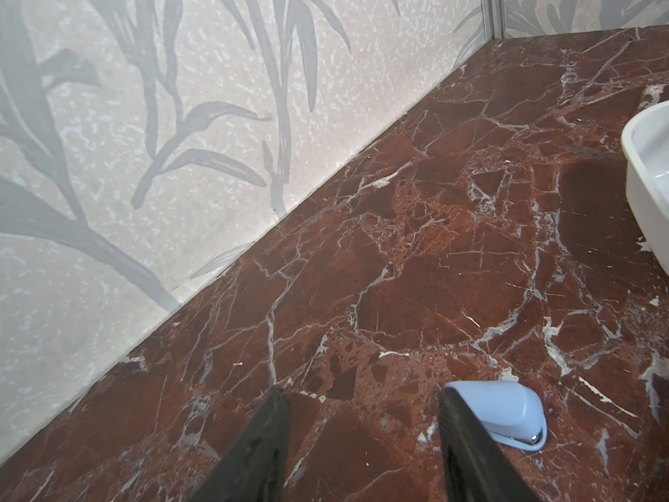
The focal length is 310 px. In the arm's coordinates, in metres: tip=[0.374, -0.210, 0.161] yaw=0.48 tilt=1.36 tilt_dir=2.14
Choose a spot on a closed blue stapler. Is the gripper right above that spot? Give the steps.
Closed blue stapler: at (498, 414)
Where the gripper would land: below the image
Gap right in the image ≈ 0.039 m
Gap up in the image ≈ 0.035 m
Image right, in the arm's axes = (cos(yaw), sin(yaw)) = (cos(0.48), sin(0.48)) = (0.887, 0.462)
Image up, in the arm's axes = (-sin(yaw), cos(yaw)) = (-0.462, 0.887)
Move = gap right * image right + gap up * image up = 0.039 * (0.887, 0.462) + 0.035 * (-0.462, 0.887) = (0.018, 0.049) m
Target = tip + move = (0.374, -0.210) + (0.018, 0.049) = (0.392, -0.161) m
Distance to move = sqrt(0.018^2 + 0.049^2) = 0.052 m
Lined up (within 0.02 m)? 0.052 >= 0.02, so no
